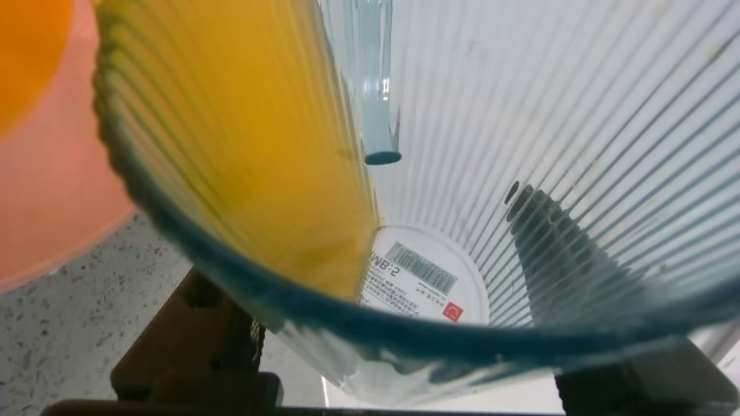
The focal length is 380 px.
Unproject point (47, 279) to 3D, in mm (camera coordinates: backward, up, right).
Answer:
(-149, -27, -128)

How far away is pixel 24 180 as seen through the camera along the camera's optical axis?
0.310 ft

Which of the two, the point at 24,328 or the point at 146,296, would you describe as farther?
the point at 146,296

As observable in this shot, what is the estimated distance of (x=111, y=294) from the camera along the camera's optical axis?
17.9 cm

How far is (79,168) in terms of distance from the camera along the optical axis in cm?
9.9

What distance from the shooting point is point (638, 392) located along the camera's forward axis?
67 mm

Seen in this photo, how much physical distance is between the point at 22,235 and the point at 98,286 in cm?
10.5

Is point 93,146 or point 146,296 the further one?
point 146,296

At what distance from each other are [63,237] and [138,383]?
0.143ft

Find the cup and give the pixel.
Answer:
(555, 173)

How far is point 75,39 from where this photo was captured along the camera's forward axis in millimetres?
112

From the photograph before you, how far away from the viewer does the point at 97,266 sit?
0.170 m

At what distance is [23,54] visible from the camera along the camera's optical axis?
0.348 feet

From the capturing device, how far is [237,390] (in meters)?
0.062

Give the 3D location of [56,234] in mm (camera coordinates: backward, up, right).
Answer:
(-85, -5, -71)

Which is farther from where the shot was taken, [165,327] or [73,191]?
[73,191]

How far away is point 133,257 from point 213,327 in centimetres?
14.2

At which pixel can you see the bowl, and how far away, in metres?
(58, 208), 0.090 metres
